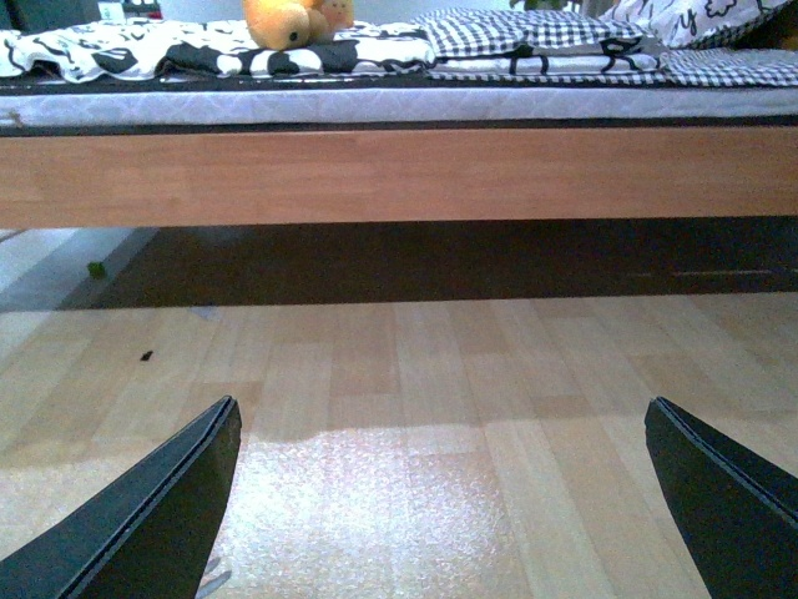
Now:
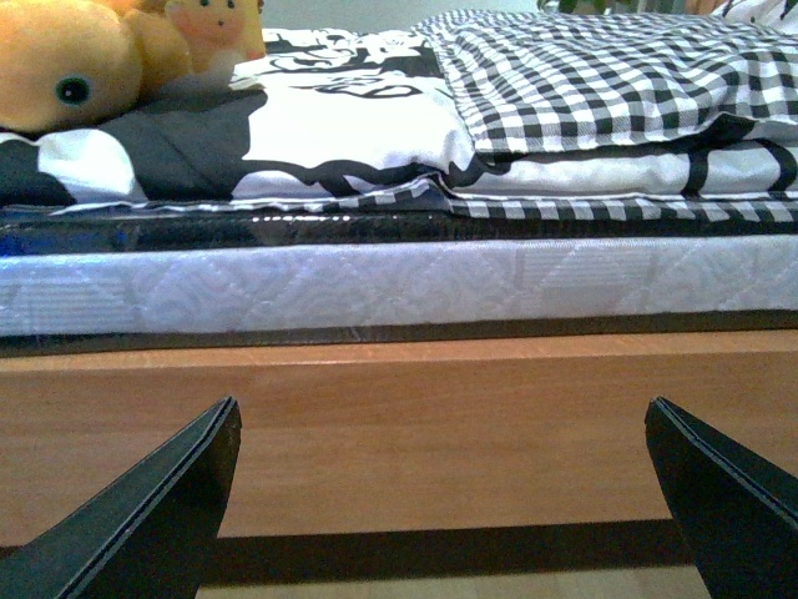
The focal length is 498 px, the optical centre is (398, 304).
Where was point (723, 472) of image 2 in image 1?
on the gripper
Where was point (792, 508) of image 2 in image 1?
on the gripper
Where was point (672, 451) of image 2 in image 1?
on the gripper
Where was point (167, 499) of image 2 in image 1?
on the gripper
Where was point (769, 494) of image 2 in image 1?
on the gripper
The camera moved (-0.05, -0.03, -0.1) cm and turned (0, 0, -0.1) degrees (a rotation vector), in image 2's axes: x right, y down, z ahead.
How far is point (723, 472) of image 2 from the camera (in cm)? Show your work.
Match in image 1: it moves with the camera, so can't triangulate
Estimated depth ≈ 7.8 cm
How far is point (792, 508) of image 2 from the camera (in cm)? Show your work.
Match in image 1: it moves with the camera, so can't triangulate
Estimated depth ≈ 6.8 cm
